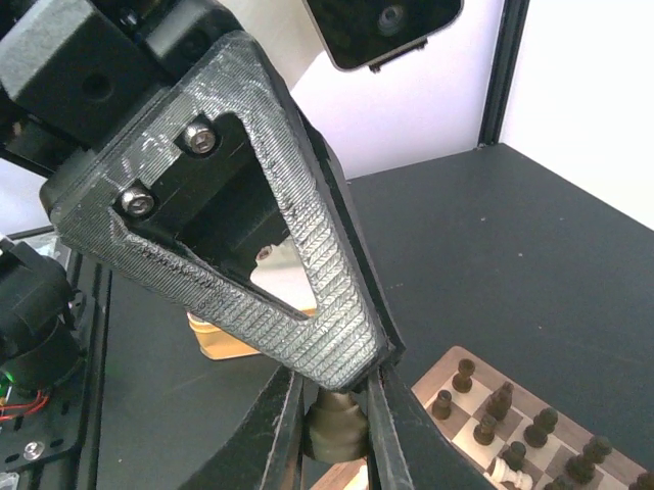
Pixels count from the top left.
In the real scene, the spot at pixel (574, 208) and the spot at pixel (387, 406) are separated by 648 mm, point to point.
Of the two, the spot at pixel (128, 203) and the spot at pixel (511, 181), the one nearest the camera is the spot at pixel (128, 203).
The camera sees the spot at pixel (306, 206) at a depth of 89 mm.
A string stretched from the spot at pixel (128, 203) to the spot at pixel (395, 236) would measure 499 mm.
